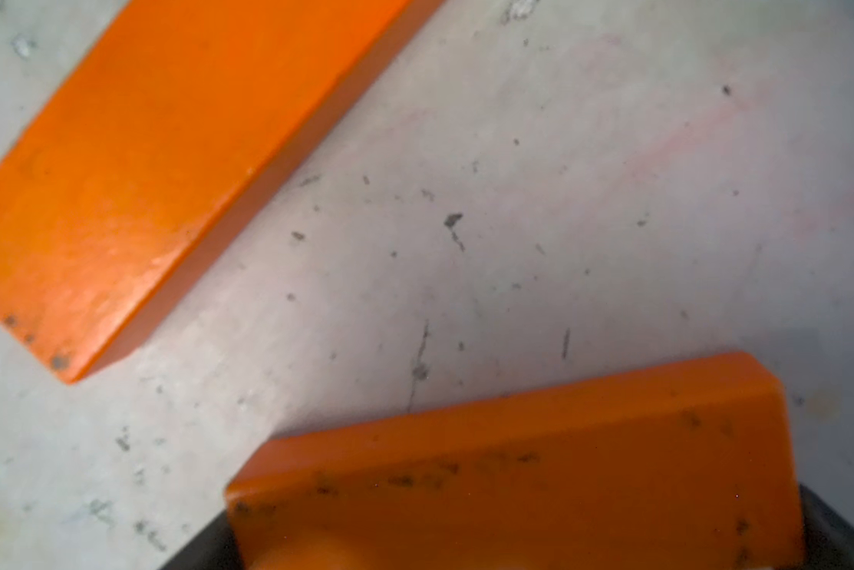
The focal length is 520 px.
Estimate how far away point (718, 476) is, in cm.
7.8
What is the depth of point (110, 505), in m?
0.099
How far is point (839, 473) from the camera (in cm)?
9.6
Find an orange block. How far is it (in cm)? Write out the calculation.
Position in the image: (403, 488)
Endpoints: (239, 548), (790, 454)
Apparent span = sqrt((790 - 239)**2 + (548 - 454)**2) = 559 px
Actual span ~ 8.5 cm
Distance from the camera = focal length * actual span / apparent span = 520 * 8.5 / 559 = 7.9 cm
